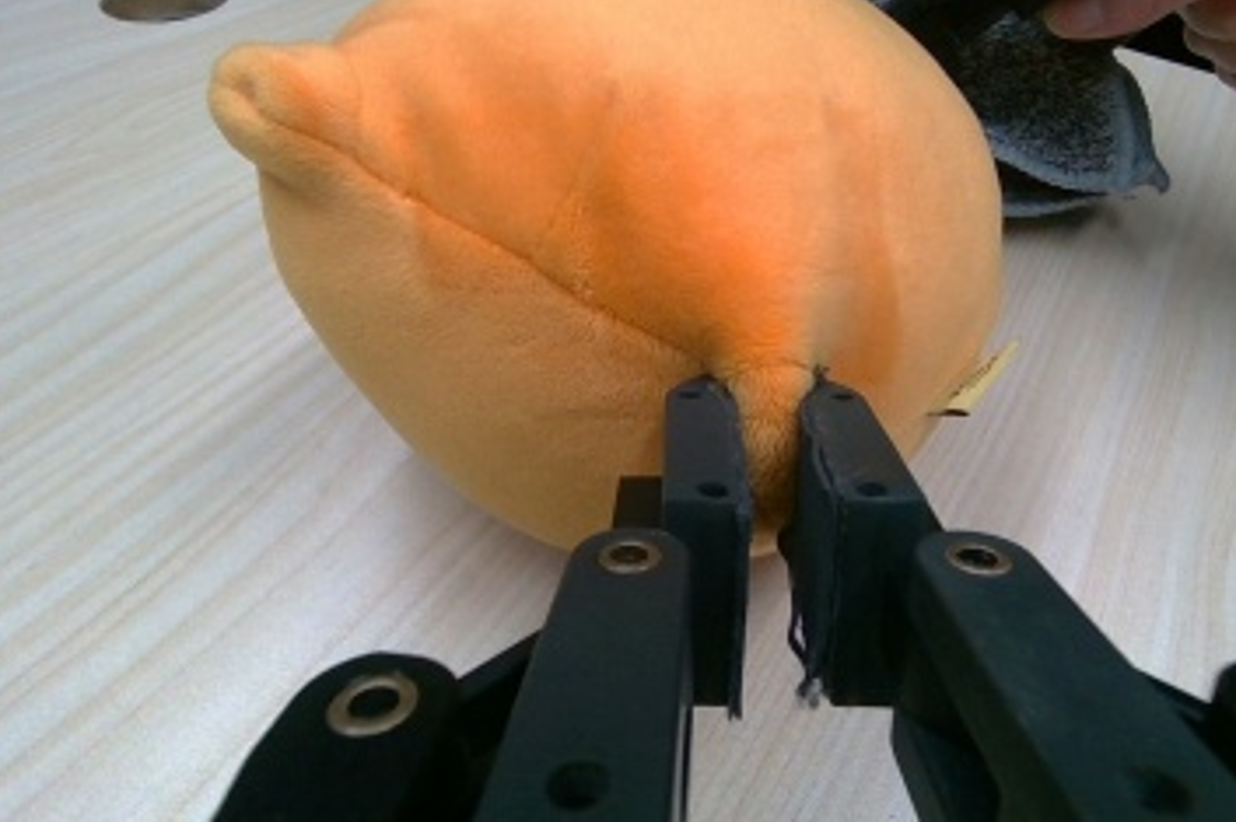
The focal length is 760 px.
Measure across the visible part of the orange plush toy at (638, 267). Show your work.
True span ≈ 11.4 cm
Edges: (281, 267), (999, 267)
Span in the image = 999 - 281 = 718 px
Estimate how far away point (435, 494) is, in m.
0.174
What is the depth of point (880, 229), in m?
0.103
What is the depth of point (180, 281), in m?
0.213
